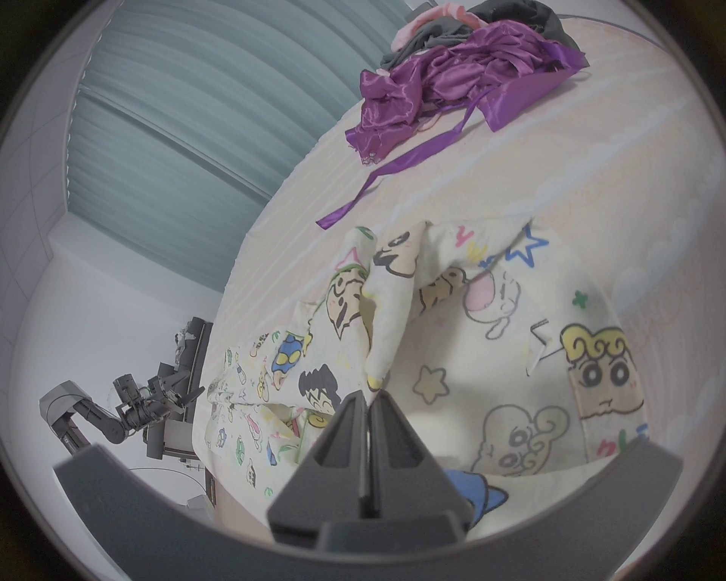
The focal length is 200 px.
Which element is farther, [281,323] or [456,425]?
[281,323]

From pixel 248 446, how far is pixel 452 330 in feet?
0.952

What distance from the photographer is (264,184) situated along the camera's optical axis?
1373mm

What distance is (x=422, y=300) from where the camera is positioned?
0.388ft

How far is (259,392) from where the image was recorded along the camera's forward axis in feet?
0.651

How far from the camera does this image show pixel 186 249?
1640 mm

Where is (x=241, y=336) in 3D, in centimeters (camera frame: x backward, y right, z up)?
(-38.2, -26.2, -10.1)

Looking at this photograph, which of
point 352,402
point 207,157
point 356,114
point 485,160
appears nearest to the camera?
point 352,402

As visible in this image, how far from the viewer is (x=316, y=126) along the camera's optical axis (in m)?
1.091

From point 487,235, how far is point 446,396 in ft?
0.292

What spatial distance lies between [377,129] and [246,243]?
1.116 meters

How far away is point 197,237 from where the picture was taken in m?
1.569

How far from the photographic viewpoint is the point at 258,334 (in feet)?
0.996

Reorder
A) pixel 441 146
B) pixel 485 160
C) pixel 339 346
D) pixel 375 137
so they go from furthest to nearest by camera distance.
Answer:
pixel 375 137 → pixel 441 146 → pixel 485 160 → pixel 339 346

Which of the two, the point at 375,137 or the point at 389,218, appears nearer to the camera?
the point at 389,218

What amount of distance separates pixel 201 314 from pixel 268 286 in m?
2.456

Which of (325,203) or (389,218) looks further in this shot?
(325,203)

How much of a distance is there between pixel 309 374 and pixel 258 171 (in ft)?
5.578

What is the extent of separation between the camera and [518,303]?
0.084 meters

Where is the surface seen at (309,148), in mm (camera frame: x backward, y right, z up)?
(-1213, -378, 1031)

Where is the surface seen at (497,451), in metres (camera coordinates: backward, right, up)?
(-0.061, 0.061, -0.073)

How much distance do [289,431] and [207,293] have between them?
280.4cm

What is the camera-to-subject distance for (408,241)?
0.092 meters
